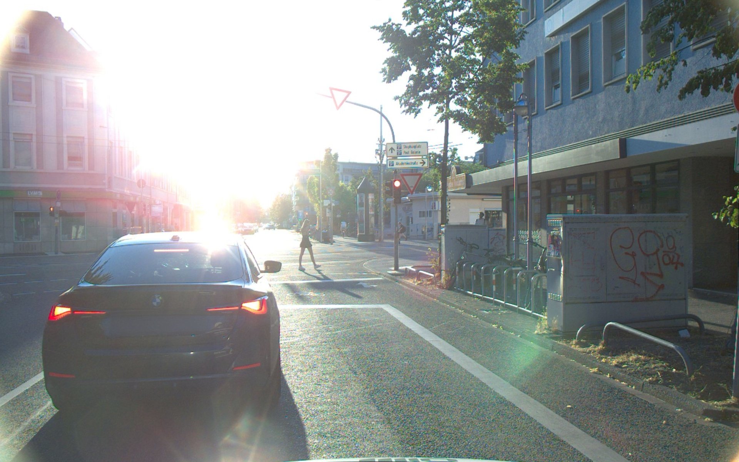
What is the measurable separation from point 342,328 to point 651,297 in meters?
4.58

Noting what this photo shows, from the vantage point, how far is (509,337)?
29.4 ft

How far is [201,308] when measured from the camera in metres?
4.58

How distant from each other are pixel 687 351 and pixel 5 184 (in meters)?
40.2

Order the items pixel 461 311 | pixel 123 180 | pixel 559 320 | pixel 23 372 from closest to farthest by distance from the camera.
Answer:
pixel 23 372
pixel 559 320
pixel 461 311
pixel 123 180

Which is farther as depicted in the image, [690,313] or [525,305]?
[525,305]

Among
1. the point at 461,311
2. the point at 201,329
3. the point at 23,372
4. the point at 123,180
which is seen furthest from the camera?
the point at 123,180

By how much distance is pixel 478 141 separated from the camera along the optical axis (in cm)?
1805

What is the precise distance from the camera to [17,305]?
13.7 metres

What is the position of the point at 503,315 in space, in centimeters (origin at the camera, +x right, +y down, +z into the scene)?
(218, 144, 1057)

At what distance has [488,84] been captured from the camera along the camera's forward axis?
16.1 meters

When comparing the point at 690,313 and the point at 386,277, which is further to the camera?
the point at 386,277

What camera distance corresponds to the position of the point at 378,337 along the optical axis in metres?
8.80

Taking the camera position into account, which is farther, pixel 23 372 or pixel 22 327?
pixel 22 327

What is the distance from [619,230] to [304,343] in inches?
186

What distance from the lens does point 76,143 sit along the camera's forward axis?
39.8 meters

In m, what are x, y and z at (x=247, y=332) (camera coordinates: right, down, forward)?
(-0.94, 0.74, 4.57)

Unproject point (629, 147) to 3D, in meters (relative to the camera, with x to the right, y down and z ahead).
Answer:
(5.36, -1.60, 13.10)

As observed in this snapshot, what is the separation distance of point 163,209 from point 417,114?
44.8 meters

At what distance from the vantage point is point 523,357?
24.8 ft

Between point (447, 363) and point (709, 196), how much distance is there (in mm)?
9226

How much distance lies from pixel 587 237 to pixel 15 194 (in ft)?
124

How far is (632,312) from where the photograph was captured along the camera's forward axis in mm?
8995
